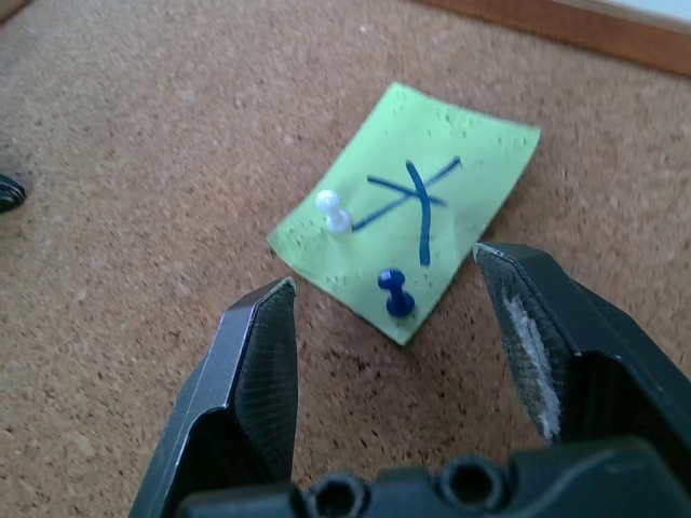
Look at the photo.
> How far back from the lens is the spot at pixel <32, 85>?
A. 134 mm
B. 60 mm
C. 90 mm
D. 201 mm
D.
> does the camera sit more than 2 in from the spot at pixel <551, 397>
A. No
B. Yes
B.
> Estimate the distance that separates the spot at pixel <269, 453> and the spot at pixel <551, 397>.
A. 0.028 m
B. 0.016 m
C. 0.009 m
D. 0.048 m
D.
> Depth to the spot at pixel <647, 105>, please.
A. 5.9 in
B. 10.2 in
A.
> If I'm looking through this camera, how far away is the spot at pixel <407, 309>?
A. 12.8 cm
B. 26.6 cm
A.
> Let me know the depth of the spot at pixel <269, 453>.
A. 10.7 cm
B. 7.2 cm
B.
